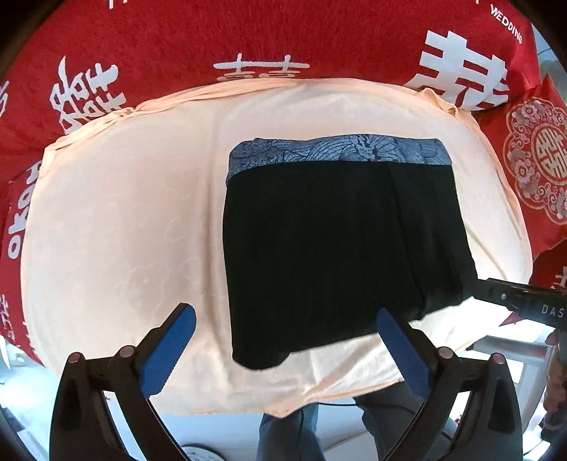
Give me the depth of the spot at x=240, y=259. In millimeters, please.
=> 161 millimeters.
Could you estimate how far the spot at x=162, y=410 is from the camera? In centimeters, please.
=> 17.6 centimeters.
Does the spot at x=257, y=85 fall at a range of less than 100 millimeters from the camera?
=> No.
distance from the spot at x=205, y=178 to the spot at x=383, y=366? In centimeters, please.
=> 30.0 centimeters.
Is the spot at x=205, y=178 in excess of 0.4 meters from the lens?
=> No.
